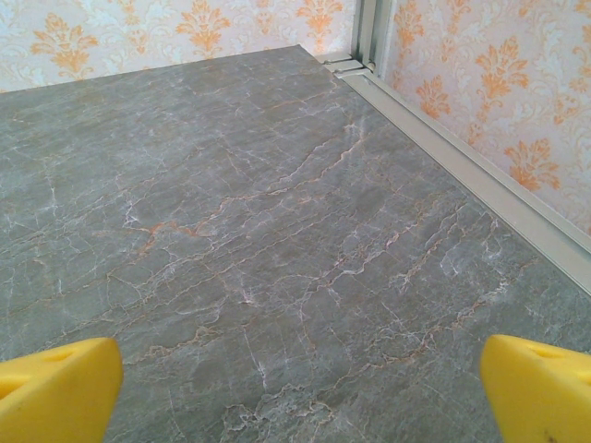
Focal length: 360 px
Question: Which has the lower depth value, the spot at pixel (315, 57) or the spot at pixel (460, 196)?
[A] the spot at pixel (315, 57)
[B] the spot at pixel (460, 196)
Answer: [B] the spot at pixel (460, 196)

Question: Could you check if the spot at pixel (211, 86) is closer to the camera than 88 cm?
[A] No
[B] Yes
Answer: [B] Yes

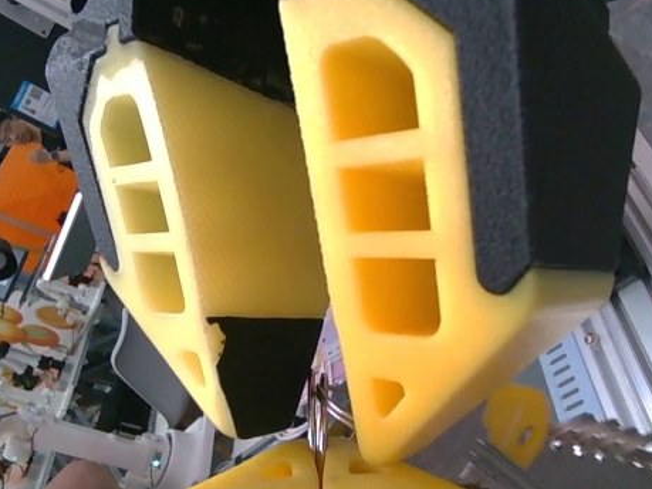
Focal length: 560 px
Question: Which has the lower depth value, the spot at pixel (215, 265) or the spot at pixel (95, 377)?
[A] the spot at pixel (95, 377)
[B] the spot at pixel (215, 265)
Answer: [B] the spot at pixel (215, 265)

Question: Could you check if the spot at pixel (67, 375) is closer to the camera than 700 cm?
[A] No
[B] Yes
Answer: [B] Yes

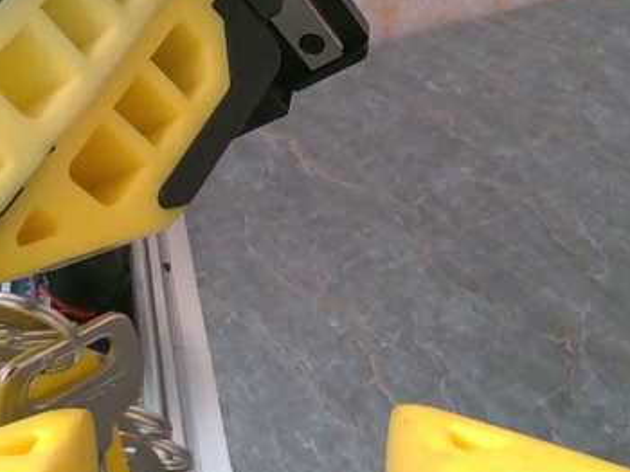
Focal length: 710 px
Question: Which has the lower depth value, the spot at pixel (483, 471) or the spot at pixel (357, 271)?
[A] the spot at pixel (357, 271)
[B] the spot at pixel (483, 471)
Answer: [B] the spot at pixel (483, 471)

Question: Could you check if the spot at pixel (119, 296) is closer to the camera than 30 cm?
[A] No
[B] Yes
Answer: [A] No

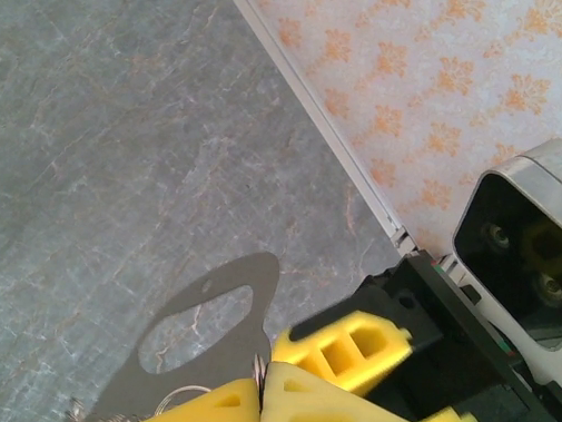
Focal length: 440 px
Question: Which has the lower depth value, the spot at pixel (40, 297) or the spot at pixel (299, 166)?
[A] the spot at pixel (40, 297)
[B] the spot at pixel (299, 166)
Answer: [A] the spot at pixel (40, 297)

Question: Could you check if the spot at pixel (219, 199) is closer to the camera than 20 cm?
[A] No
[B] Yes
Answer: [A] No

